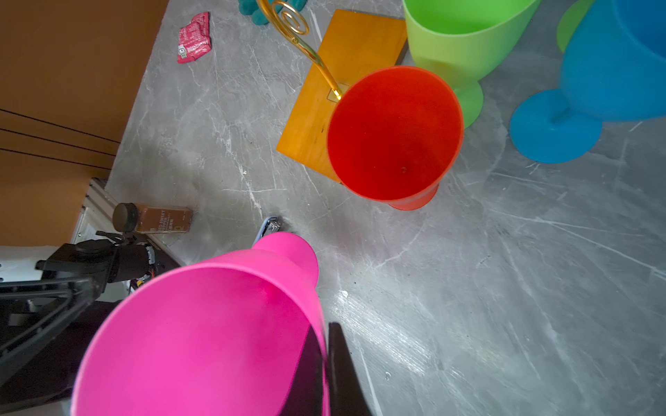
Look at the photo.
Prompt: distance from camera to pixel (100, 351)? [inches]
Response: 3.0 inches.

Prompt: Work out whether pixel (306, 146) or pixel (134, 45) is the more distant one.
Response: Pixel (134, 45).

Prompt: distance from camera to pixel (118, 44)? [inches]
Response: 21.2 inches.

